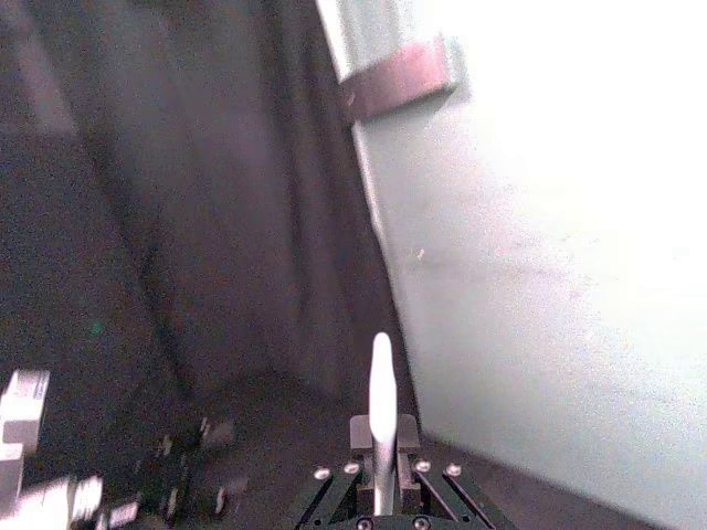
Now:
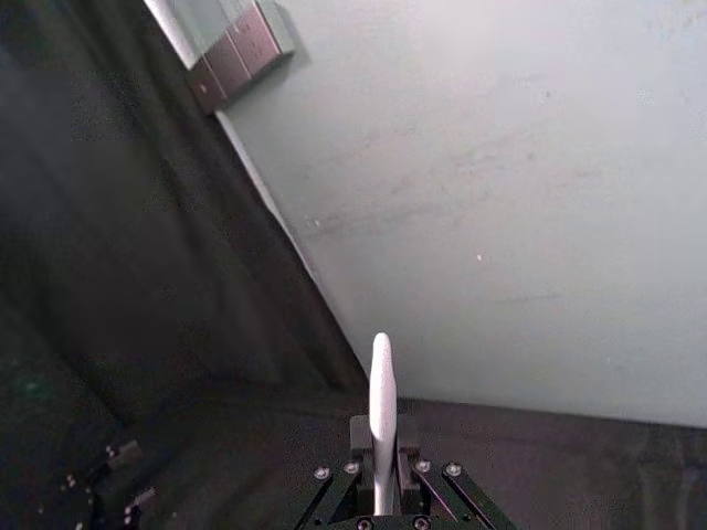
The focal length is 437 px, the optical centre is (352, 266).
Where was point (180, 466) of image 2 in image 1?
[241, 454]
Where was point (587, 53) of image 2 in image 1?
out of view
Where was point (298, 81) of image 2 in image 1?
[451, 116]
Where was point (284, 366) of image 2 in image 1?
[342, 381]
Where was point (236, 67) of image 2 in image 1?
[394, 88]
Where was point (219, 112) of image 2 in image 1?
[358, 124]
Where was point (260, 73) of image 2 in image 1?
[417, 98]
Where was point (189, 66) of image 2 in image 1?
[343, 75]
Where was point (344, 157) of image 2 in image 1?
[472, 199]
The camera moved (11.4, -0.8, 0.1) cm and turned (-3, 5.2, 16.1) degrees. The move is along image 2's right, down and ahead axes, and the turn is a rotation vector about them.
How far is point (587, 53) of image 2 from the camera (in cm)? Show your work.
Match in image 1: out of view, so can't triangulate
Estimated depth ≈ 50.8 cm
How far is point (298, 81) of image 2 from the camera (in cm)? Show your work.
Match in image 1: (451, 116)
Lens distortion: small
Without the rotation = (451, 116) rotated by (3, -5.2, -16.1) degrees = (363, 76)
Parallax in x = 363 - 298 = 65 px
Pixels from centre = 363 - 352 = 11 px
Depth = (focal length · move right - pixels from centre · move ahead) / parallax = (437 · 11.4 - 11 · 0.1) / 65 = (4981.8 - 1.1) / 65 = 4980.7 / 65 = 76.6 cm
